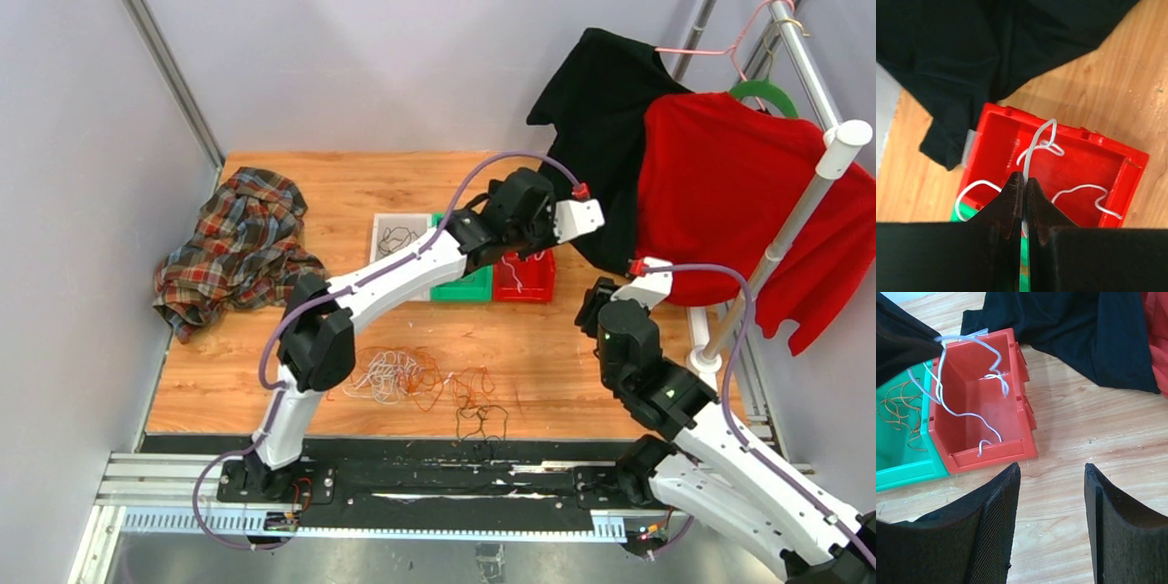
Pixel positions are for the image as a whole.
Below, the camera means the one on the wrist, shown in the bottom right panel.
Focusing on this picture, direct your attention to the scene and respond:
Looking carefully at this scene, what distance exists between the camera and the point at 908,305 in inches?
23.77

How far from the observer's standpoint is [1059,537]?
1.031 ft

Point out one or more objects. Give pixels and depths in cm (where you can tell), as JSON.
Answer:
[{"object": "green bin", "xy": [893, 475], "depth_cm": 37.4}, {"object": "thin orange cable", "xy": [899, 407]}]

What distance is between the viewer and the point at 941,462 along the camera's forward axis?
356 mm

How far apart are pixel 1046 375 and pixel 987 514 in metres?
0.363

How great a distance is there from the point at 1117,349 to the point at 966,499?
30.9cm

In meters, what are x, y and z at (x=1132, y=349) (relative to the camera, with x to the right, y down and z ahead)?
(0.141, -0.113, 0.316)

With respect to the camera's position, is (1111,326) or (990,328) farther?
(990,328)

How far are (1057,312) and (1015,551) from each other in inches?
13.54

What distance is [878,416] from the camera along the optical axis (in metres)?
0.427

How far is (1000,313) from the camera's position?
41.4 cm

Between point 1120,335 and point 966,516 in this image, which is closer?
point 966,516

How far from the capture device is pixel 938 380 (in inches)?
14.22

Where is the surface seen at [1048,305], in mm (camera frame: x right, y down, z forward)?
(42, -202, 394)

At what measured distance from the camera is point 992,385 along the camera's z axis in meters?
0.441

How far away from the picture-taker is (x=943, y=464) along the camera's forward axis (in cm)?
35.7

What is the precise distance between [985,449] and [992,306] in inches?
9.09
